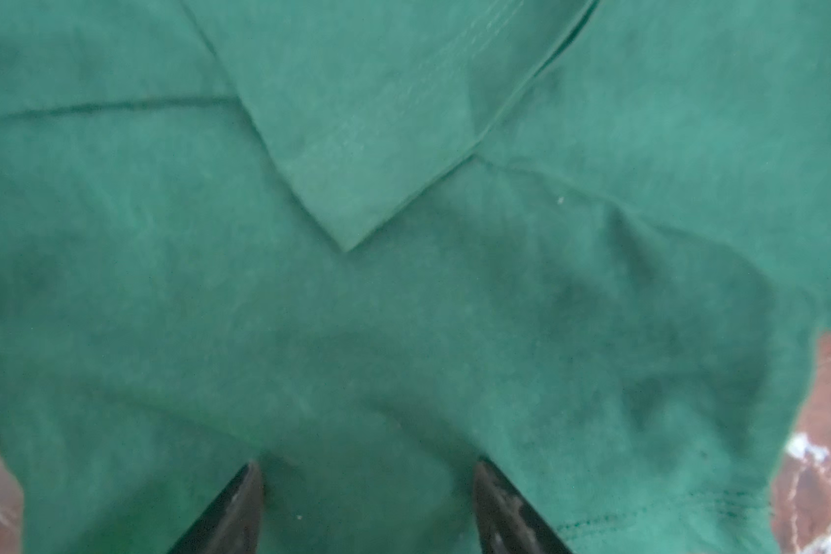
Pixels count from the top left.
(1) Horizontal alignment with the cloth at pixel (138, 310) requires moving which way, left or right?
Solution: left
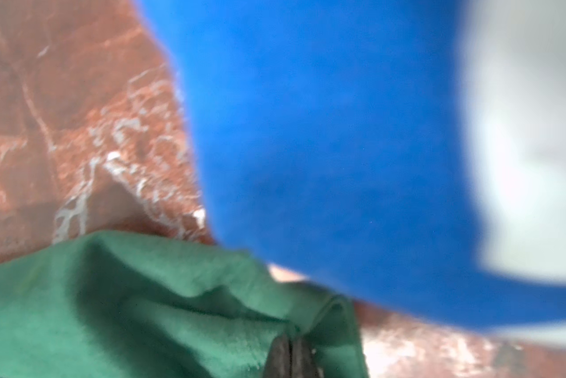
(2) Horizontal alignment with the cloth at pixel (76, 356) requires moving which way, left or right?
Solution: left
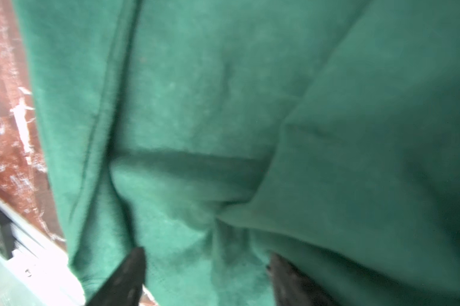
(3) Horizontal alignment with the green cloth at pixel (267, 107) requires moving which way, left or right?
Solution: right
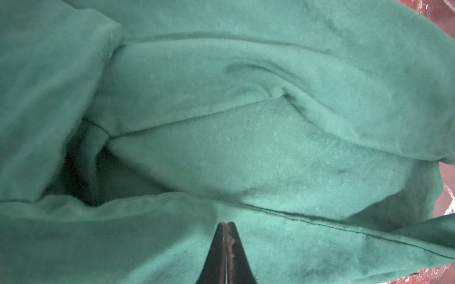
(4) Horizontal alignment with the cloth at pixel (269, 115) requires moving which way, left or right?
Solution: right
